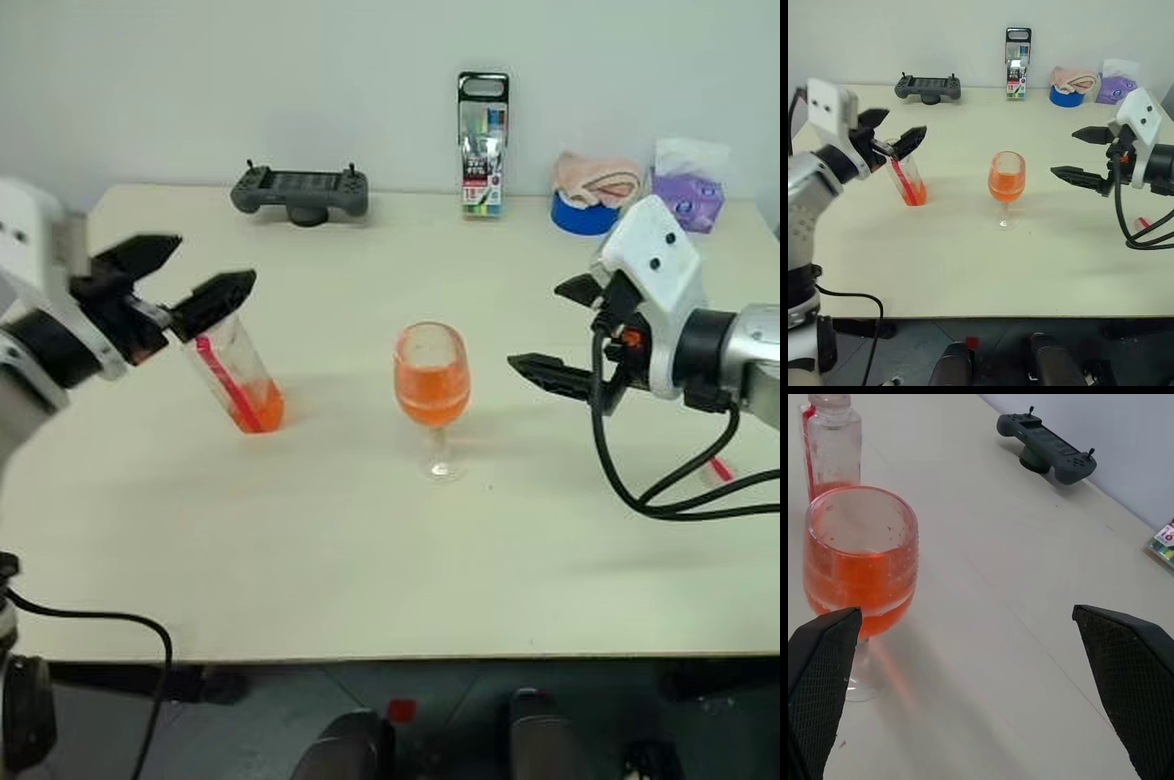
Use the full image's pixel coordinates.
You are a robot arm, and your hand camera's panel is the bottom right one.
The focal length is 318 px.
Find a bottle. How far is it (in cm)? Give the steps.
Location: (832, 449)
Endpoints: (804, 448), (862, 442)
Span in the image = √((862 − 804)² + (448 − 442)²) = 58 px
Actual span ≈ 5.4 cm
Distance from the camera = focal length × actual span ÷ span in the image = 318 × 5.4 ÷ 58 = 29.6 cm
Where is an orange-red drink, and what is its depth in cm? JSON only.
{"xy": [857, 584], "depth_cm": 17.1}
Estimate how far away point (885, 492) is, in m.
0.184
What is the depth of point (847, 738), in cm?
24.9
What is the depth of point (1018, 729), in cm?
28.0
